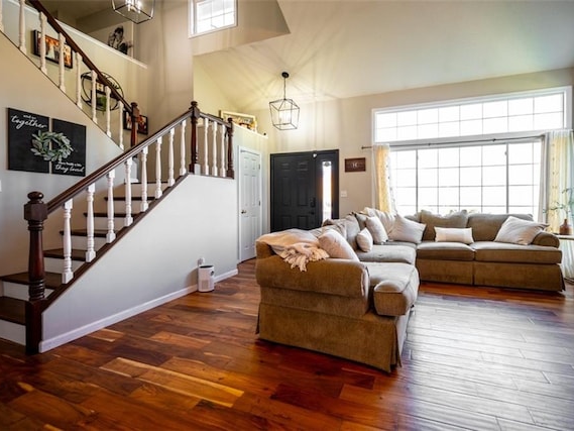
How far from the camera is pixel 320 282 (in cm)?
205

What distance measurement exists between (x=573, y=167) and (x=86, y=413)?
236 inches

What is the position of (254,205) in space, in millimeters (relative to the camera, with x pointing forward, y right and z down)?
(5744, -622, -199)

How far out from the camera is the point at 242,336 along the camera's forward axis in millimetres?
2451

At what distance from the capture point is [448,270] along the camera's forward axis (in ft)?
12.6

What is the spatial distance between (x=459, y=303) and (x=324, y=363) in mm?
1957

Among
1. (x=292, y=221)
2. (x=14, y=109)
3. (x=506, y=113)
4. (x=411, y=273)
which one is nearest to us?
(x=411, y=273)

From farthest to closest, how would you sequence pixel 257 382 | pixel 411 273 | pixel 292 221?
pixel 292 221
pixel 411 273
pixel 257 382

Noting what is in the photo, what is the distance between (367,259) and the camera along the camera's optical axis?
3371mm

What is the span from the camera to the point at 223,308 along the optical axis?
3.11m

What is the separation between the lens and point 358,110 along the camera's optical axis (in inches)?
213

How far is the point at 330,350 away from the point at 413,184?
13.1 ft

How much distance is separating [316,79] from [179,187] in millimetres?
3237

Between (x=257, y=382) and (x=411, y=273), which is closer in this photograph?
(x=257, y=382)

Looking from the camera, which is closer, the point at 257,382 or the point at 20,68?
the point at 257,382

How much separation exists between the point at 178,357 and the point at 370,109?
4946 millimetres

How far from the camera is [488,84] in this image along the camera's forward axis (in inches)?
179

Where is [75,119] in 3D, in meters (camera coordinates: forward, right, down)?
(3.72, -2.61, -1.19)

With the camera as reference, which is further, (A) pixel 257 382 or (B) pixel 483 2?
(B) pixel 483 2

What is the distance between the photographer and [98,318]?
2657 millimetres

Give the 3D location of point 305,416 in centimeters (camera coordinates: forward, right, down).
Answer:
(152, 10, 105)

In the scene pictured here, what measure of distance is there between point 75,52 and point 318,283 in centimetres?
418

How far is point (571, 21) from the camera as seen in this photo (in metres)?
3.49
